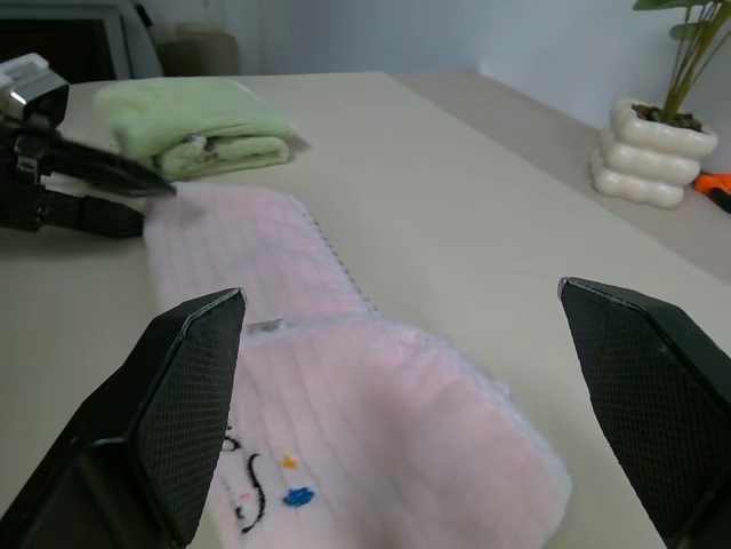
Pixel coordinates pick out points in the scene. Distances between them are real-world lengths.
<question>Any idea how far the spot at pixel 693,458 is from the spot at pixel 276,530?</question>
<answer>approx. 15.9 cm</answer>
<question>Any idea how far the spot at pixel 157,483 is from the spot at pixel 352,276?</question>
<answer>approx. 25.0 cm</answer>
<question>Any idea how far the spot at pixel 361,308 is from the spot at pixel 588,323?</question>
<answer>approx. 19.7 cm</answer>
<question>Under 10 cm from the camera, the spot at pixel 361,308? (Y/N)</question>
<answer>N</answer>
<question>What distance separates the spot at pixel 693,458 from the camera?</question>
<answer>approx. 6.1 cm</answer>
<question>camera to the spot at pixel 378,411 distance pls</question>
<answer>approx. 21.2 cm</answer>
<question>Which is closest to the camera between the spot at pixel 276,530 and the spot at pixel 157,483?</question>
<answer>the spot at pixel 157,483</answer>
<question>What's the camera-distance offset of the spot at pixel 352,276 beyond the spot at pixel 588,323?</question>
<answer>approx. 21.8 cm</answer>
